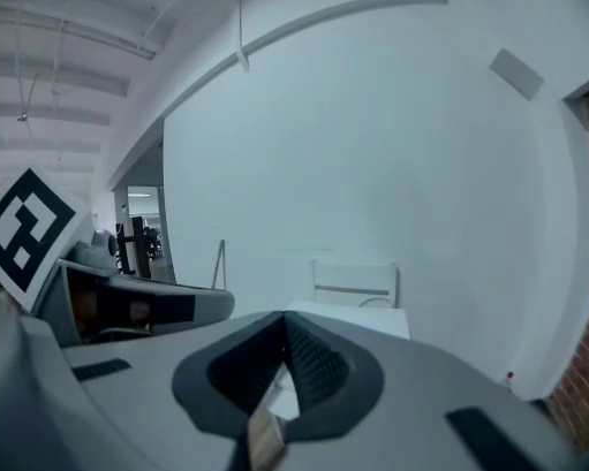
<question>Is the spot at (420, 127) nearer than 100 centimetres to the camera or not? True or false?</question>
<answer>true</answer>
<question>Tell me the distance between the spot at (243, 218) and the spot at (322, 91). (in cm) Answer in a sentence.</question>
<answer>The distance separating the spot at (243, 218) and the spot at (322, 91) is roughly 72.9 centimetres.</answer>
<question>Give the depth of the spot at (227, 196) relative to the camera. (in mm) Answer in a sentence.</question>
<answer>The spot at (227, 196) sits 931 millimetres from the camera.</answer>
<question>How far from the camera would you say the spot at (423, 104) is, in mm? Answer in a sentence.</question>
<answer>From the viewpoint of this photo, the spot at (423, 104) is 477 millimetres away.</answer>
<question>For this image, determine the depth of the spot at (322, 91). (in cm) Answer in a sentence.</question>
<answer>In camera coordinates, the spot at (322, 91) has a depth of 62.2 centimetres.</answer>
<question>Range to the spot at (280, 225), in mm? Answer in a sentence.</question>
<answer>The spot at (280, 225) appears at a camera distance of 816 millimetres.</answer>
